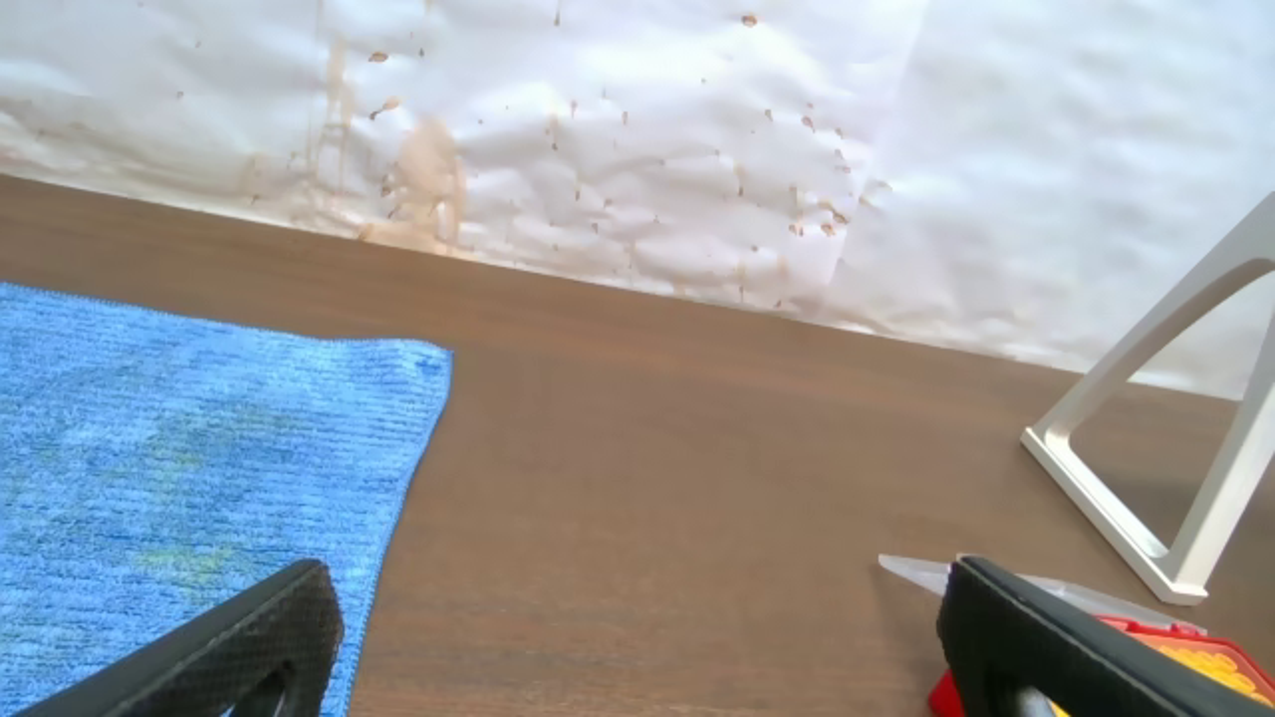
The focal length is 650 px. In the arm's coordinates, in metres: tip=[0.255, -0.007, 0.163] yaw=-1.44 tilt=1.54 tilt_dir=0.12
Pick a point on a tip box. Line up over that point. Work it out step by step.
Tip box: pixel (1176, 636)
Going straight down, the gripper lands: below the picture
Gap right in the picture: about 0.261 m
Gap up in the picture: about 0.134 m
Picture right, in the arm's axes = (cos(yaw), sin(yaw)) = (cos(-1.44), sin(-1.44)) = (0.130, -0.991)
Picture up, in the arm's axes = (-sin(yaw), cos(yaw)) = (0.991, 0.130)
Move = gap right * picture right + gap up * picture up = 0.261 * (0.130, -0.991) + 0.134 * (0.991, 0.130) = (0.167, -0.241) m
New position = tip + move = (0.255, -0.007) + (0.167, -0.241) = (0.422, -0.248) m
Length of the move = sqrt(0.167^2 + (-0.241)^2) = 0.293 m
Lined up before the move (within 0.02 m)? 0.293 >= 0.02, so no
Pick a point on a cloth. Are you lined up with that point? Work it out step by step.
Cloth: pixel (162, 496)
Going straight down, the gripper lands: below the picture
Gap right in the picture: about -0.190 m
Gap up in the picture: about 0.149 m
Picture right, in the arm's axes = (cos(yaw), sin(yaw)) = (cos(-1.44), sin(-1.44)) = (0.130, -0.991)
Picture up, in the arm's axes = (-sin(yaw), cos(yaw)) = (0.991, 0.130)
Move = gap right * picture right + gap up * picture up = -0.190 * (0.130, -0.991) + 0.149 * (0.991, 0.130) = (0.123, 0.208) m
New position = tip + move = (0.255, -0.007) + (0.123, 0.208) = (0.378, 0.201) m
Length of the move = sqrt(0.123^2 + 0.208^2) = 0.242 m
Lined up (within 0.02 m)? 0.242 >= 0.02, so no
